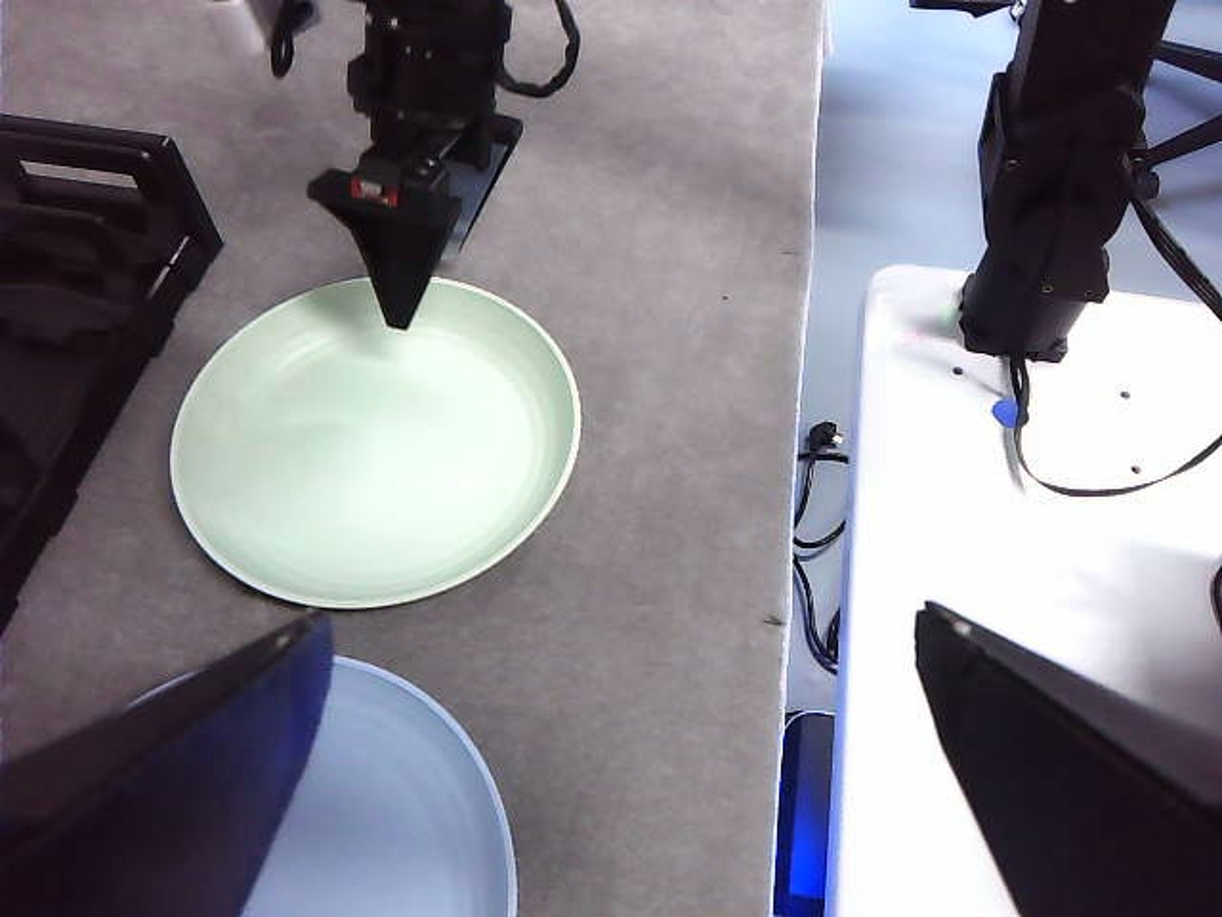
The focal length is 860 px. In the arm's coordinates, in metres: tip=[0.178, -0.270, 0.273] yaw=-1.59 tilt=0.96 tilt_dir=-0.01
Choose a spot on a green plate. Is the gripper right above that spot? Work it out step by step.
Green plate: at (373, 449)
Where the gripper would land: (638, 894)
Offset right in the image ≈ -0.136 m
Offset up in the image ≈ 0.207 m
Image right, in the arm's axes = (cos(yaw), sin(yaw)) = (cos(-1.59), sin(-1.59)) = (-0.019, -1.000)
Image up, in the arm's axes = (-sin(yaw), cos(yaw)) = (1.000, -0.019)
Move = offset right · image right + offset up · image up = -0.136 · (-0.019, -1.000) + 0.207 · (1.000, -0.019) = (0.210, 0.132) m
Goal = tip + move = (0.178, -0.270) + (0.210, 0.132) = (0.388, -0.138) m
Length of the move = √(0.210² + 0.132²) = 0.248 m
Lined up (within 0.02 m)? 0.248 ≥ 0.02, so no
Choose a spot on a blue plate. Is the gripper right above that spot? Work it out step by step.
Blue plate: at (411, 824)
Where the gripper would land: (638, 894)
Offset right in the image ≈ -0.091 m
Offset up in the image ≈ 0.024 m
Image right, in the arm's axes = (cos(yaw), sin(yaw)) = (cos(-1.59), sin(-1.59)) = (-0.019, -1.000)
Image up, in the arm's axes = (-sin(yaw), cos(yaw)) = (1.000, -0.019)
Move = offset right · image right + offset up · image up = -0.091 · (-0.019, -1.000) + 0.024 · (1.000, -0.019) = (0.026, 0.091) m
Goal = tip + move = (0.178, -0.270) + (0.026, 0.091) = (0.204, -0.179) m
Length of the move = √(0.026² + 0.091²) = 0.095 m
Lined up (within 0.02 m)? 0.095 ≥ 0.02, so no
